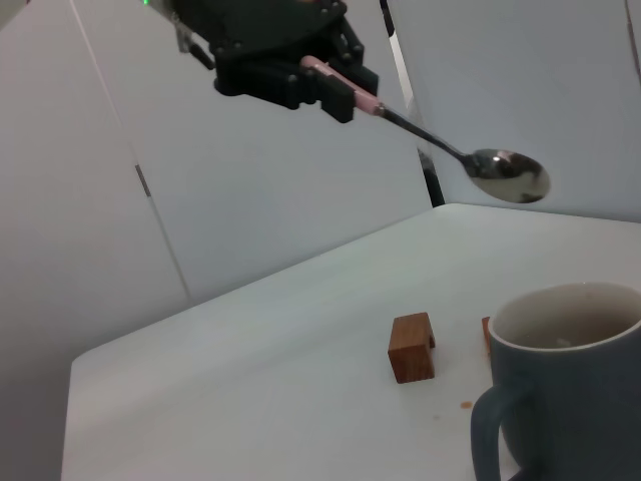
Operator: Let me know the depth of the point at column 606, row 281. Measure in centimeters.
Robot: ~53.8 cm
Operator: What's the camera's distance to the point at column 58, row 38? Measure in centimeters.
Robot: ~74.6 cm
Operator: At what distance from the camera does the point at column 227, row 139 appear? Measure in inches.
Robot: ~32.9 in
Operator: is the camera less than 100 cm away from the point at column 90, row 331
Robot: yep
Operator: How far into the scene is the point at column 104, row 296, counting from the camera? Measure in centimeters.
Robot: ~80.9 cm
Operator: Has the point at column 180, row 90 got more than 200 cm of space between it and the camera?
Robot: nope
